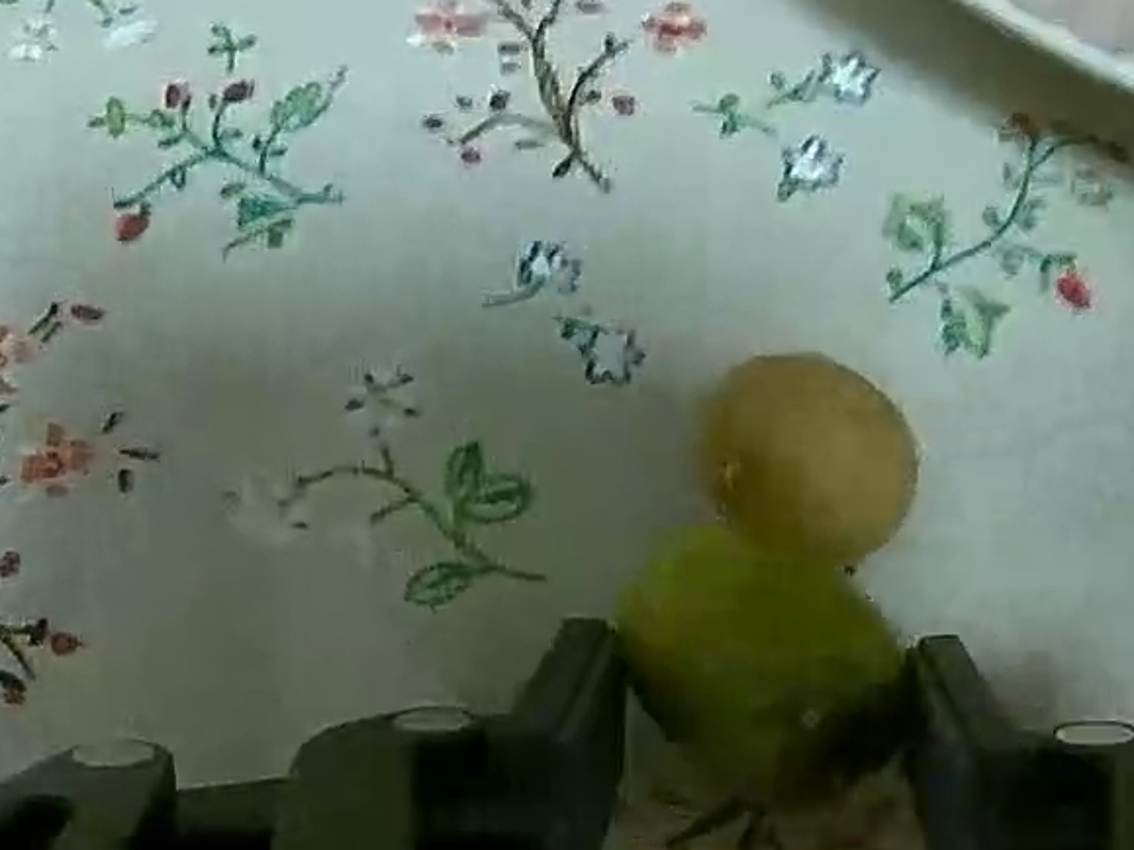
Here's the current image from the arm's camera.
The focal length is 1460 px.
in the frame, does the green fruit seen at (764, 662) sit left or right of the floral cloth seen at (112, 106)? right
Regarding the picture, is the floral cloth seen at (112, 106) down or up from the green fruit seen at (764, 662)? up
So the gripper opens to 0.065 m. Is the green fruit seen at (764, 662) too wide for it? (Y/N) N
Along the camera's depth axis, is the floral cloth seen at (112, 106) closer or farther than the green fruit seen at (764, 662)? farther
